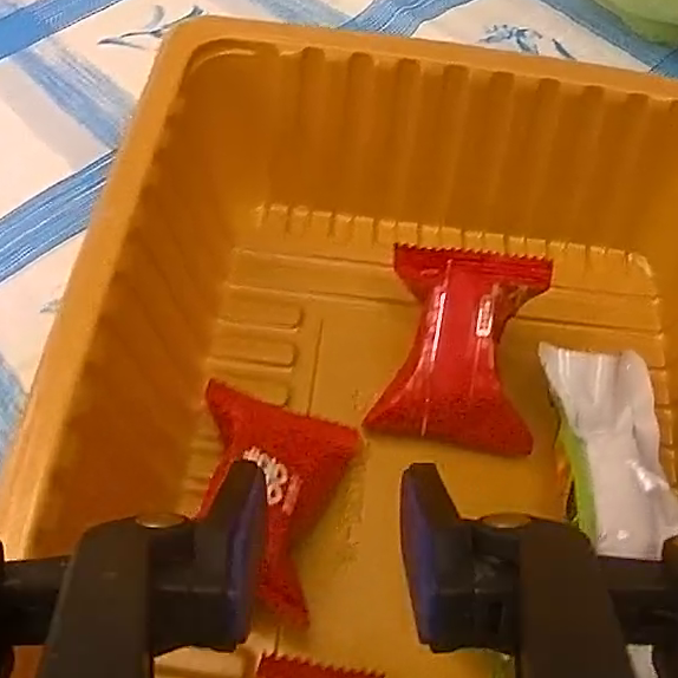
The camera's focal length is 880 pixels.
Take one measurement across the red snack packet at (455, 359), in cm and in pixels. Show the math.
Actual size ≈ 6.1 cm
Endpoints: (447, 439), (468, 250)
Apparent size = √((468 − 447)² + (439 − 250)²) = 190 px
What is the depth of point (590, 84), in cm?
28.8
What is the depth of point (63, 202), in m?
0.323
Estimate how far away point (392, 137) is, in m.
0.305
